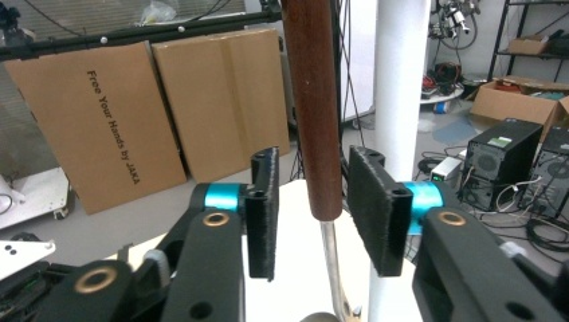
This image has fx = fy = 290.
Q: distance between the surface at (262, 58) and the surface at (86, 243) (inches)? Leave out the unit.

57.8

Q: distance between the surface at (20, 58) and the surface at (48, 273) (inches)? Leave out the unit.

34.0

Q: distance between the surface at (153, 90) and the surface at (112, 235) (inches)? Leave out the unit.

33.4

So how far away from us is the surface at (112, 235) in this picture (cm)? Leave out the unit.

160.1

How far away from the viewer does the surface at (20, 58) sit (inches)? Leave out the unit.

33.3

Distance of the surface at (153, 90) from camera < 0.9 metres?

No.

